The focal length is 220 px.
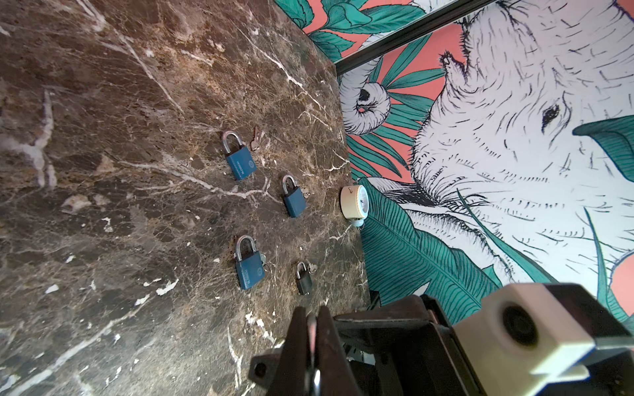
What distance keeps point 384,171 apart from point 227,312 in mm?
597

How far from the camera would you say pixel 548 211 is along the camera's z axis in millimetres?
520

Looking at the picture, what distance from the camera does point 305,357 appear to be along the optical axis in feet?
0.220

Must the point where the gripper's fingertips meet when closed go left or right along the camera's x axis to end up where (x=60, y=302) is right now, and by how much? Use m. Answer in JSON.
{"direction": "left", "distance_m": 0.182}

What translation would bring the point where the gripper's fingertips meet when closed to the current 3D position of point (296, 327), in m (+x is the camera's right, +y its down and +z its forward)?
(-0.004, -0.006, -0.016)

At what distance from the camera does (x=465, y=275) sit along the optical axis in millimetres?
611

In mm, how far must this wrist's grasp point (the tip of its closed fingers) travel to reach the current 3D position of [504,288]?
118

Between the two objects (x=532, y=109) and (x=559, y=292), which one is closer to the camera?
(x=559, y=292)

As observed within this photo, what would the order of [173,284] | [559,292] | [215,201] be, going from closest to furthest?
[559,292]
[173,284]
[215,201]

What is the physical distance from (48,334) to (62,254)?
0.167 ft

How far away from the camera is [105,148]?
197mm

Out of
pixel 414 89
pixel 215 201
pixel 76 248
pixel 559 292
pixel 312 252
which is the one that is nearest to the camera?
pixel 559 292

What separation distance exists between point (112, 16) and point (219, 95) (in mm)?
121

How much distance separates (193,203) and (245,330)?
0.169 metres

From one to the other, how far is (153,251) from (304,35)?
0.560 meters

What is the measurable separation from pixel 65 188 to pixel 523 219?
31.76 inches

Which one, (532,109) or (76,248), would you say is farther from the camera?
(532,109)

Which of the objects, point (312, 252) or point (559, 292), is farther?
point (312, 252)

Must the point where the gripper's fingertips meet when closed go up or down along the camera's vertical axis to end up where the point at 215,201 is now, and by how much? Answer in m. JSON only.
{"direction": "up", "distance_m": 0.039}

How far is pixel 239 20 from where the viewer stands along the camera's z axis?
368mm

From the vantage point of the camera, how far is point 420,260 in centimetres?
66.9

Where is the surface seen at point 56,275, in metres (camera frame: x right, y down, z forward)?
(-0.186, 0.058, 0.163)

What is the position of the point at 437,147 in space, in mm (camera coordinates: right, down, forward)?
(365, -117, 639)

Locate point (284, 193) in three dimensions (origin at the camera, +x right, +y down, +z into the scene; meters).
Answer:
(-0.046, 0.004, 0.401)

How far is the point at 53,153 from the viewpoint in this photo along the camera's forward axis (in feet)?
0.558

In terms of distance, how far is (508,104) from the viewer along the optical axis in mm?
555

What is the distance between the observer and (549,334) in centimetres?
10.6
